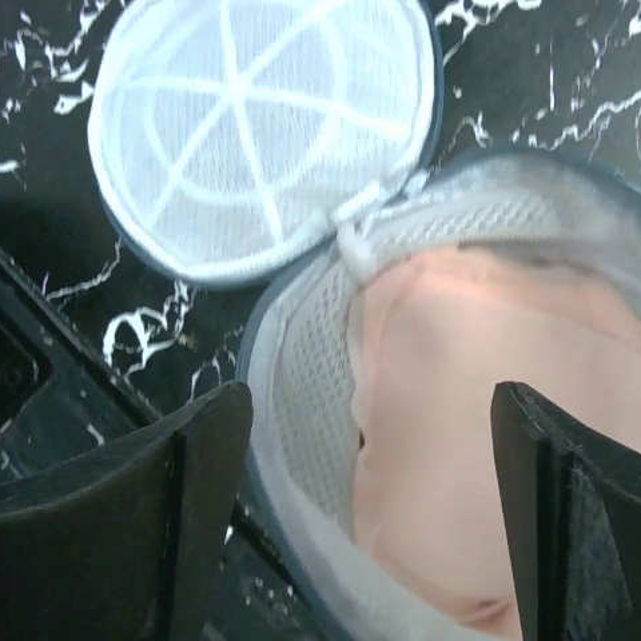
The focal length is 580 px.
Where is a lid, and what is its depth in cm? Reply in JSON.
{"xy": [261, 127], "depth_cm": 25.0}
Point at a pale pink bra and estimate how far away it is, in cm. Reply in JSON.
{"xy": [442, 387], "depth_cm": 24.1}
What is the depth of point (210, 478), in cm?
11.4
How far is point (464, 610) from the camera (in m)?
0.24
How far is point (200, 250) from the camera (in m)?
0.26
